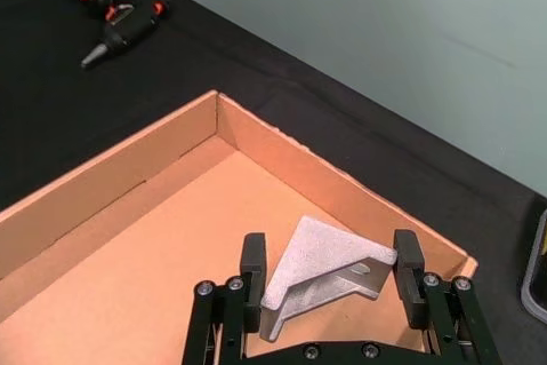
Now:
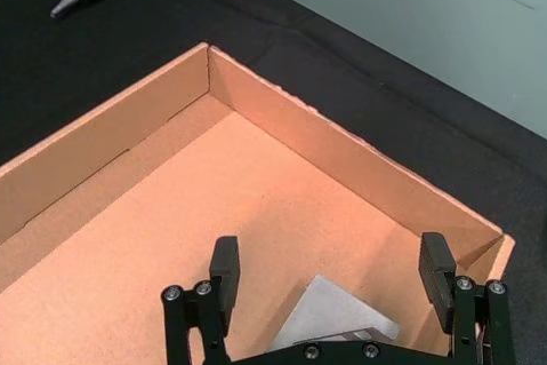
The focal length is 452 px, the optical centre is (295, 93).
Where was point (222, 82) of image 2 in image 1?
[228, 125]
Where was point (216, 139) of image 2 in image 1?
[221, 174]
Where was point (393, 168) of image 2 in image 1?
[374, 199]
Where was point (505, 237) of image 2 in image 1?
[469, 259]
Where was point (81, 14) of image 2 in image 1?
[107, 64]
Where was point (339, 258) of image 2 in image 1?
hidden
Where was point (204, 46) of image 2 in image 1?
[214, 93]
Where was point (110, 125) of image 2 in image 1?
[132, 158]
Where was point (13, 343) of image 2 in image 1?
[42, 340]
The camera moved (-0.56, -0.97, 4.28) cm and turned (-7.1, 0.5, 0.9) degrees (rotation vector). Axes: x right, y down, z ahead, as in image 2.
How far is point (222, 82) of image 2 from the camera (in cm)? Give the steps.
Match in image 1: (228, 125)
Lens distortion: small
Corrected for the turn = (228, 125) rotated by (7.1, -0.5, -0.9) degrees = (224, 70)
Disparity in y = 70 - 82 = -12 px
Pixels from centre = 70 - 93 = -23 px
Depth = (focal length × move down - pixels from centre × move ahead) / disparity = (452 × (-0.97) - (-23) × 4.28) / (-12) = (-438.44 - (-98.44)) / (-12) = -340 / (-12) = 28.3 cm
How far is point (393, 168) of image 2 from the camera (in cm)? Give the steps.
Match in image 1: (374, 199)
Lens distortion: small
Corrected for the turn = (374, 199) rotated by (7.1, -0.5, -0.9) degrees = (370, 140)
Disparity in y = 140 - 168 = -28 px
Pixels from centre = 140 - 93 = 47 px
Depth = (focal length × move down - pixels from centre × move ahead) / disparity = (452 × (-0.97) - 47 × 4.28) / (-28) = (-438.44 - 201.16) / (-28) = -639.6 / (-28) = 22.8 cm
